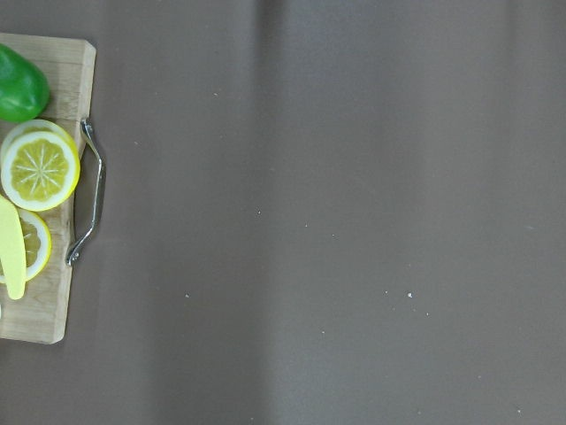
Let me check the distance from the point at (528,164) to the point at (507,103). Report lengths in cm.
5.1 cm.
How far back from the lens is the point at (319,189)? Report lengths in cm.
32.7 cm.
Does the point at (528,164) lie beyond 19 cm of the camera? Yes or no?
Yes.
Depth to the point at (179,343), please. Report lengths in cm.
32.7 cm.
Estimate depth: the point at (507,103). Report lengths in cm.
32.4 cm.
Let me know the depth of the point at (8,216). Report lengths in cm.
30.8 cm.
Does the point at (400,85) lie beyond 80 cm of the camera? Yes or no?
No.
